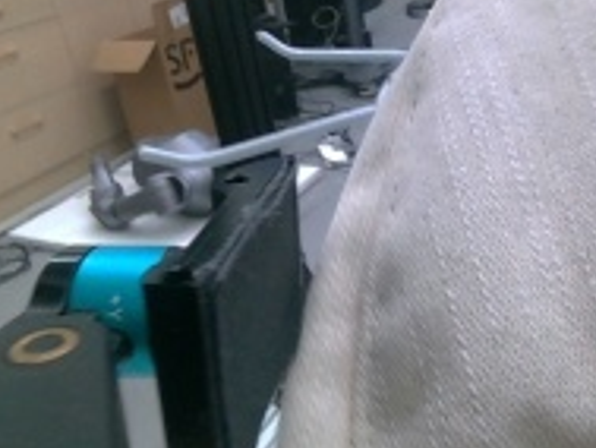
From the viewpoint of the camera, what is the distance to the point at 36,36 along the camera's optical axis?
274.3 cm

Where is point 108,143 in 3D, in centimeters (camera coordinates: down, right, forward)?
(-34.6, -77.7, 305.5)

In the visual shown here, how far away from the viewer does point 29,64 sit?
273.4 centimetres

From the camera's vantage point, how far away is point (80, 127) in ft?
9.644

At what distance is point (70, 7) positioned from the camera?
283.6cm

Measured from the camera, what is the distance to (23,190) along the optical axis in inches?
110.02

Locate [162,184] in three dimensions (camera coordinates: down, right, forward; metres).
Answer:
(-0.131, -0.419, 2.297)

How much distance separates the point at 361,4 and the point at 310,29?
408 millimetres

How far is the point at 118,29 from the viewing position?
301.7 centimetres

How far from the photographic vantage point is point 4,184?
2732 millimetres

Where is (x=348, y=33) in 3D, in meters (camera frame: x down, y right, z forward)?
(-1.062, 0.284, 3.752)

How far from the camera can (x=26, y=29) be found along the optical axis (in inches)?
106.71

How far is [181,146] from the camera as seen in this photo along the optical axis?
2351 mm
